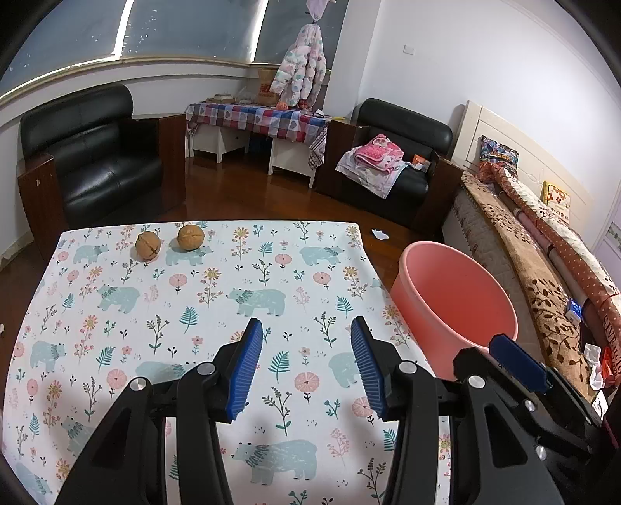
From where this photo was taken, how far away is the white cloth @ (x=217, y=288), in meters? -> Maybe 0.259 m.
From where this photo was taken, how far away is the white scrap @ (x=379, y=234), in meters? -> Maybe 1.389 m.
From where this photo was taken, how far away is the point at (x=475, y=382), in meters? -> Maybe 0.059 m.
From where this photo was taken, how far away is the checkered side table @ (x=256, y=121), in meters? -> Maybe 1.499 m.
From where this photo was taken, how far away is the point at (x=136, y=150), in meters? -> Maybe 0.928 m.
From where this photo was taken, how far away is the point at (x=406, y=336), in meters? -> Maybe 0.245 m.
